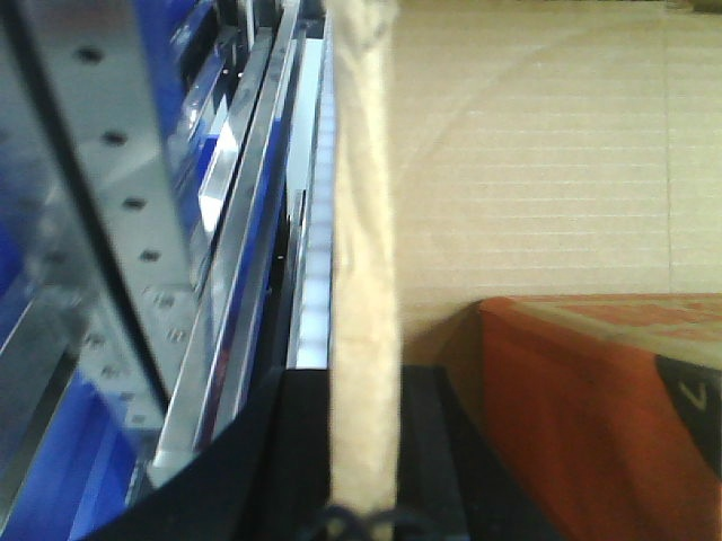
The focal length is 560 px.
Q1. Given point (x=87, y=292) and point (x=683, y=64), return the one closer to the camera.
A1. Point (x=683, y=64).

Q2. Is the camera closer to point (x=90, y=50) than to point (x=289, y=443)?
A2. Nope.

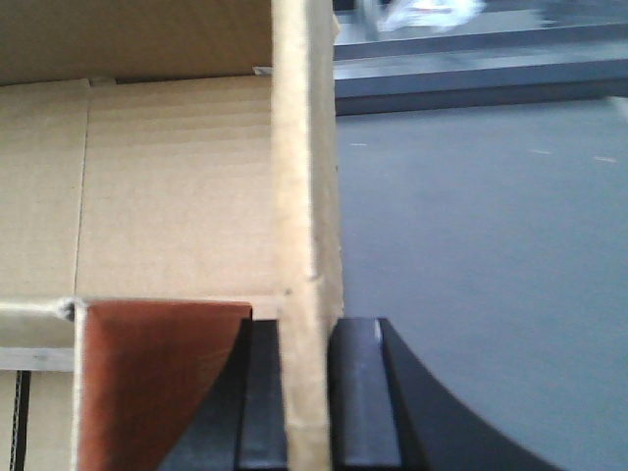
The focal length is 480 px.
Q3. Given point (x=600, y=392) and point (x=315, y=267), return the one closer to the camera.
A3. Point (x=315, y=267).

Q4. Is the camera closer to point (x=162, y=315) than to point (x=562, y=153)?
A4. Yep.

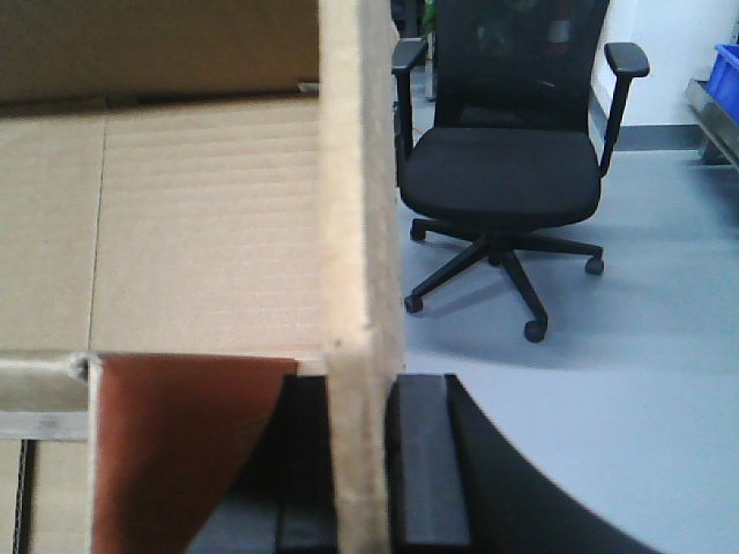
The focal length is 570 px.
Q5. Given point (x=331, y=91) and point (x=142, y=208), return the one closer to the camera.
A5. Point (x=331, y=91).

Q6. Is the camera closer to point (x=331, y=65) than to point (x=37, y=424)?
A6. Yep.

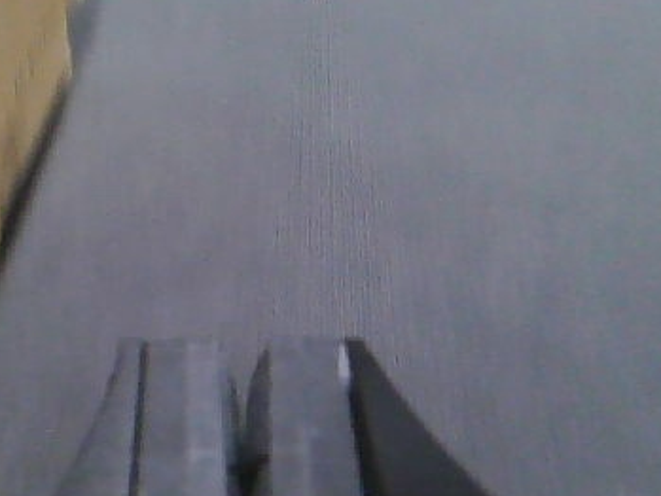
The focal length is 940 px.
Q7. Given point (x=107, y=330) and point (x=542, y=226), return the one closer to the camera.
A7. Point (x=107, y=330).

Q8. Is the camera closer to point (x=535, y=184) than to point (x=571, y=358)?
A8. Nope.

